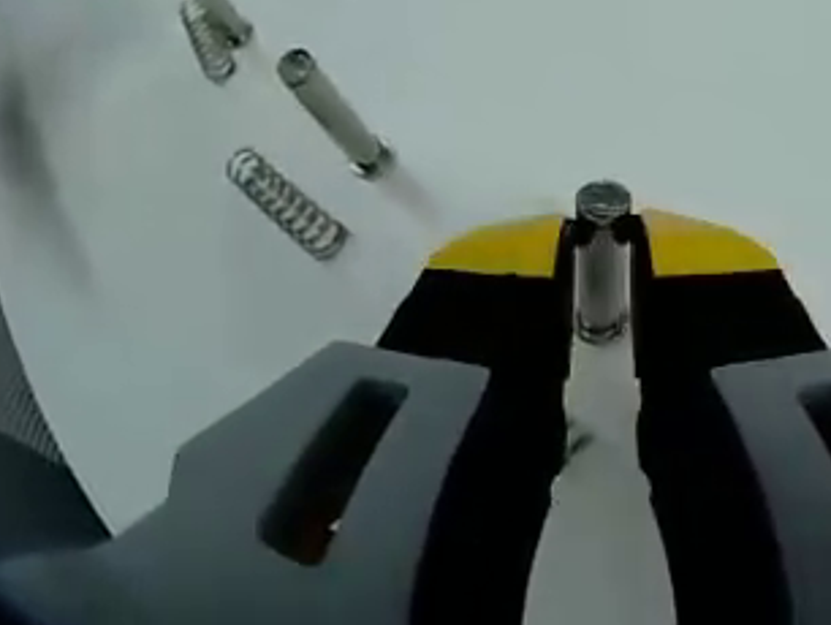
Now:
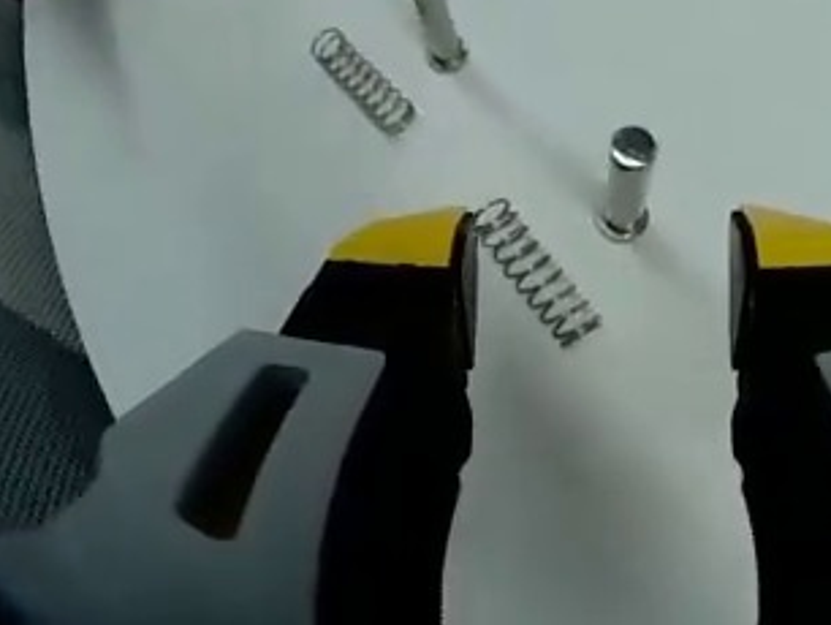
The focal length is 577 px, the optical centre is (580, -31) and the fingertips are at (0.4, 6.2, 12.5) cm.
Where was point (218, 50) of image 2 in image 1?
[145, 187]
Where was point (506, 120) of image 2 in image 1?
[444, 222]
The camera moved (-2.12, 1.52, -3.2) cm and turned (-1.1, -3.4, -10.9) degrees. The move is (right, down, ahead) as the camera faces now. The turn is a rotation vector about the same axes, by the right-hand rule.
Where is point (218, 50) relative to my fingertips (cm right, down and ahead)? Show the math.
Match in image 1: (145, 187)
Lens distortion: too large to triangulate
Estimated depth ≈ 22.6 cm
Right of the camera ≈ -16.6 cm
Down from the camera ≈ 3.7 cm
From the fingertips = (right, down, depth) − fingertips = (-16.6, 3.7, 22.6) − (0.4, 6.2, 12.5) = (-17.0, -2.5, 10.1) cm
Between the fingers? no
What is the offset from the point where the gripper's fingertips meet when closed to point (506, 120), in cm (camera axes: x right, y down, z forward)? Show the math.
Match in image 1: (444, 222)
Lens distortion: too large to triangulate
Estimated depth ≈ 20.5 cm
Right of the camera ≈ -2.7 cm
Down from the camera ≈ 5.6 cm
From the fingertips = (right, down, depth) − fingertips = (-2.7, 5.6, 20.5) − (0.4, 6.2, 12.5) = (-3.1, -0.6, 8.0) cm
Between the fingers? no
